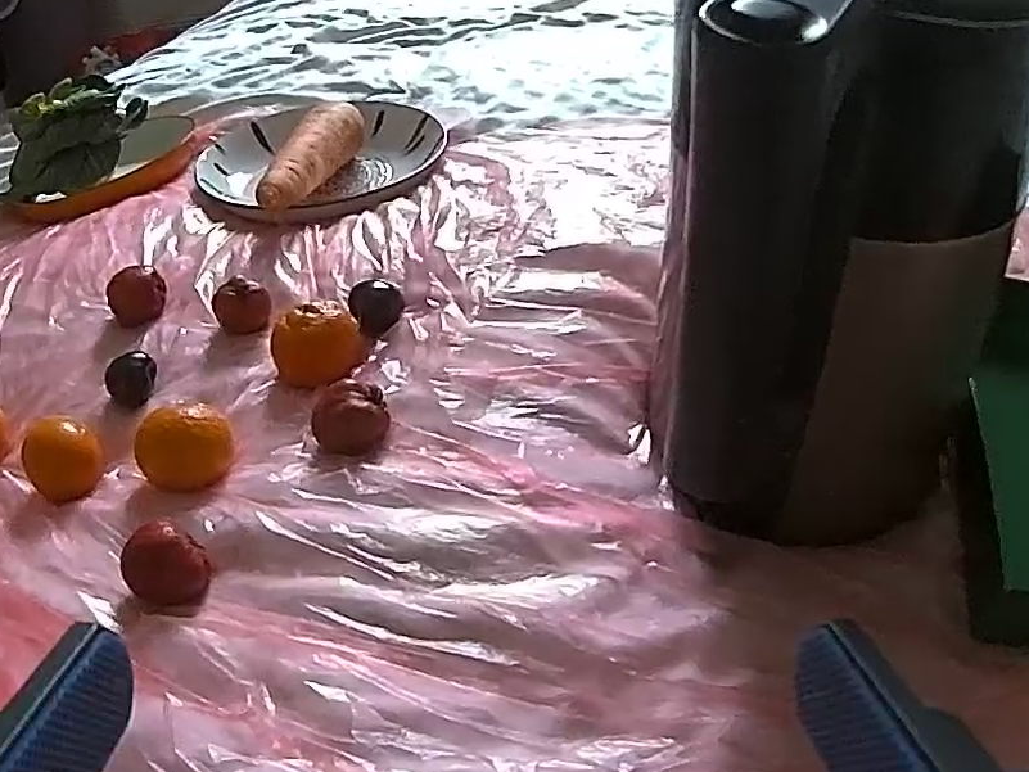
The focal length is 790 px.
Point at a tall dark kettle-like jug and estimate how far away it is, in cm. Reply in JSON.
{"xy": [867, 48], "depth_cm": 16.1}
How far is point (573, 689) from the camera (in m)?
0.245
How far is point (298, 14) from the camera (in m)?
0.974
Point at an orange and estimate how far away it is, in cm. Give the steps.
Pixel: (181, 442)
Edge pixels: (184, 403), (184, 491)
Size in the image = 491 - 403 = 88 px
Physical size ≈ 3.8 cm
Depth = focal length · physical size / size in the image = 790 · 3.8 / 88 = 34.1 cm
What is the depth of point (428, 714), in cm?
23.6
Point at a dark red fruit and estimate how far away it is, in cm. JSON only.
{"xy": [139, 292], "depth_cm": 42.9}
